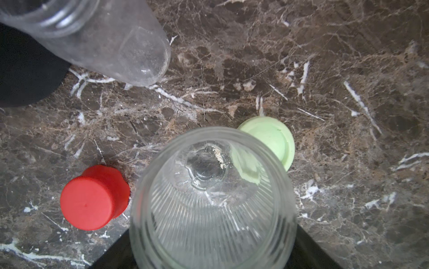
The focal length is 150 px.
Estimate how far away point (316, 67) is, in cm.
19.3
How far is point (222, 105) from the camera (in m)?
0.197
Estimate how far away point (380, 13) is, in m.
0.187
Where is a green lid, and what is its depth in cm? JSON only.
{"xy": [272, 137], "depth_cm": 19.4}
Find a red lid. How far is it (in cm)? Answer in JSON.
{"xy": [90, 197], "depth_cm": 17.7}
